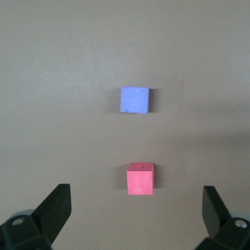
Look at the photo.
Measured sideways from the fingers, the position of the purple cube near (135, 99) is 26 millimeters to the left.
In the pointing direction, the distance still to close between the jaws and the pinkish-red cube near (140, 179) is 355 millimeters.
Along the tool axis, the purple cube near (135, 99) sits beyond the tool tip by 350 millimeters.
